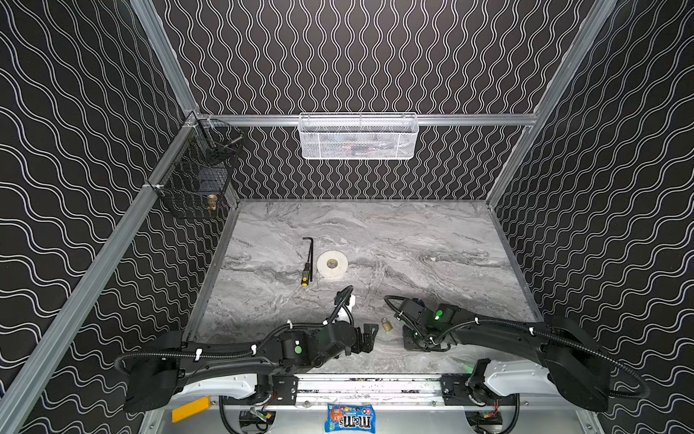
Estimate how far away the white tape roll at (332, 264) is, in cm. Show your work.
Opposite edges: (322, 274), (343, 254)
Real size ≈ 11.2 cm
Size in pixels = √((343 − 322)² + (274 − 254)²) = 29 px
Focal length ≈ 270 px
Distance from the camera = focal length × real size ÷ size in pixels = 270 × 11.2 ÷ 29 = 104.3 cm
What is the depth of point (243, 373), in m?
0.507
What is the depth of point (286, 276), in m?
0.991
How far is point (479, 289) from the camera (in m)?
0.954
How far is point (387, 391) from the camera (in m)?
0.768
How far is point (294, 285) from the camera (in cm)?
96.1
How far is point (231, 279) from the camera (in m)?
0.981
